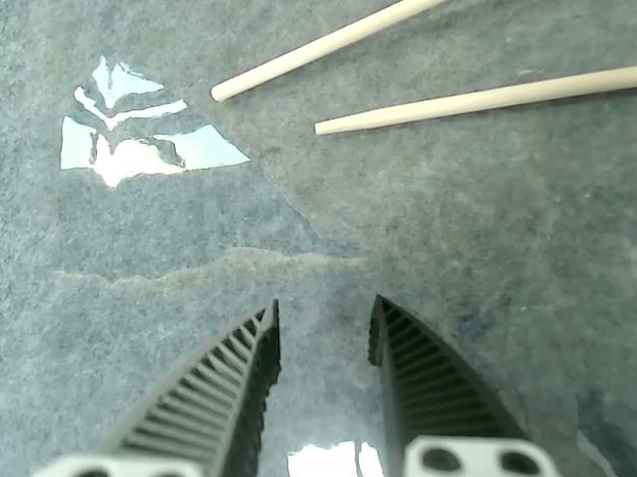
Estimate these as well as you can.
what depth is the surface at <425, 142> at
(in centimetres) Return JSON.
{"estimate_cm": 15.0}
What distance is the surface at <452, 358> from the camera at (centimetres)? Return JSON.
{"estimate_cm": 10.0}
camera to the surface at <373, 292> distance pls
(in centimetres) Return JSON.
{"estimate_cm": 14.5}
